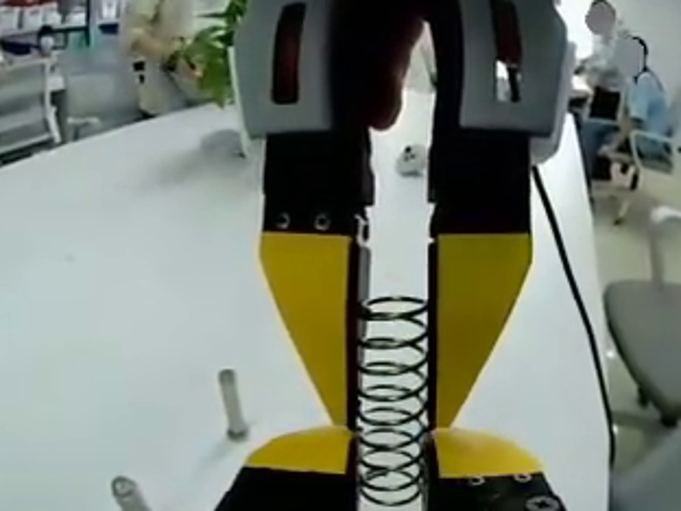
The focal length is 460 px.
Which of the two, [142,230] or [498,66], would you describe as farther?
[142,230]

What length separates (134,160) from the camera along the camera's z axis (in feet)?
2.975

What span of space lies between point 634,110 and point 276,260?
3.292m

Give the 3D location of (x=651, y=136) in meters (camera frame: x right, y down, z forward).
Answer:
(2.094, -0.780, 2.528)

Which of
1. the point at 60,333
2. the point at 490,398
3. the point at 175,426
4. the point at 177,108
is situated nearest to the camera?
the point at 175,426

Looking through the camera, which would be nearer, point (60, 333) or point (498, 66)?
point (498, 66)

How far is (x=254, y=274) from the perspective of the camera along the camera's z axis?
512 millimetres

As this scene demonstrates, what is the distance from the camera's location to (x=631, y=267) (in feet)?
6.914

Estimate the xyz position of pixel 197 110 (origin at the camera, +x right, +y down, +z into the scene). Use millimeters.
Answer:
(-485, -469, 1429)

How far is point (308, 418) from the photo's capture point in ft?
1.078

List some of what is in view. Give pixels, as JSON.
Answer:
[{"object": "thin grey coiled wire spring", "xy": [393, 402]}]

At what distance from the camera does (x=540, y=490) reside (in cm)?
7.2

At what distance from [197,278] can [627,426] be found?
1213 millimetres

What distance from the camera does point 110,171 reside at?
2.749ft

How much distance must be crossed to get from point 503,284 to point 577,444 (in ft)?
0.901

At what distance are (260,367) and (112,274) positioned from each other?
245mm

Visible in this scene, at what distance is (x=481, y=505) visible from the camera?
7.0 centimetres

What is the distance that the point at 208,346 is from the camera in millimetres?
398
